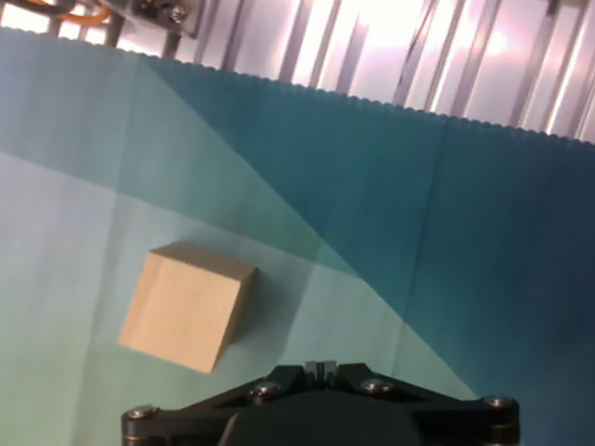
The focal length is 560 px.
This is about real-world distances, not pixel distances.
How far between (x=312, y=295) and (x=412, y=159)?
118mm

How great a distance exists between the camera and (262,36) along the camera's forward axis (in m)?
0.383

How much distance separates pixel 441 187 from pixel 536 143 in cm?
7.1

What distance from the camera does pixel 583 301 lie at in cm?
38.3

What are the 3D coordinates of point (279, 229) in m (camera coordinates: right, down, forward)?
(-0.013, 0.005, 0.394)

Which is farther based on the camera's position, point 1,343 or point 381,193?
point 1,343

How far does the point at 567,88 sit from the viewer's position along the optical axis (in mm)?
372

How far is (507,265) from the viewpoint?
1.262 ft

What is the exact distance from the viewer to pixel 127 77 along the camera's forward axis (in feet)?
1.286

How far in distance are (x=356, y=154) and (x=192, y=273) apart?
0.137 metres

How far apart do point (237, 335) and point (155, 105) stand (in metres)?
0.170

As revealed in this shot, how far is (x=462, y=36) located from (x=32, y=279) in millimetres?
343

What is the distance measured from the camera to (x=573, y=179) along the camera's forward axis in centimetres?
37.6

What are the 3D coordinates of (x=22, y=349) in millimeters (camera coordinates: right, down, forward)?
(-195, 90, 414)

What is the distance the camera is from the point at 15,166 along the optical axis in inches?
15.86

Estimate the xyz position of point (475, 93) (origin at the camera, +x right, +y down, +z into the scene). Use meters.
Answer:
(0.122, -0.089, 0.377)

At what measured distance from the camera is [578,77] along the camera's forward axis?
1.218ft

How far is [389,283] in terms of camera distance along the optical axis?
0.391 meters

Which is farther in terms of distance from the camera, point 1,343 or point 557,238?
point 1,343

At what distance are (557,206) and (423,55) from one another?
13.9cm
